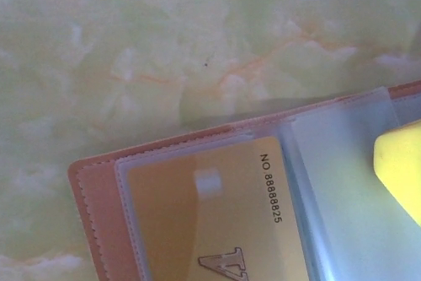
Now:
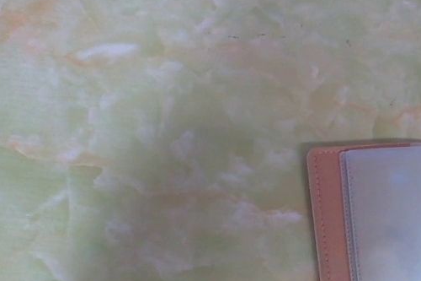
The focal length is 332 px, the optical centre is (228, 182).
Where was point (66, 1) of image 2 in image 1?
out of view
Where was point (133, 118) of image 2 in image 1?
out of view
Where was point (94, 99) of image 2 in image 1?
out of view
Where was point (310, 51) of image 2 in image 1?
[63, 2]
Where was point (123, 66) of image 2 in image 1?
out of view
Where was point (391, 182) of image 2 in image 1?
[198, 193]
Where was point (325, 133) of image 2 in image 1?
[103, 129]
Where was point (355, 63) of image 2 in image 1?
[142, 9]
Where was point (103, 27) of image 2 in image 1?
out of view
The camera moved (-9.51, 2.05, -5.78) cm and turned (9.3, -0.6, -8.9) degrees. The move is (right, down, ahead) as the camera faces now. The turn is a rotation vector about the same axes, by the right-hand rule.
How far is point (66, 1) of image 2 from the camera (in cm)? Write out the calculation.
In image 1: out of view, so can't triangulate
Depth by eye ≈ 17.0 cm
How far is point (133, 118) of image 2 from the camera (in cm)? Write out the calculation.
In image 1: out of view, so can't triangulate
Depth by eye ≈ 16.7 cm
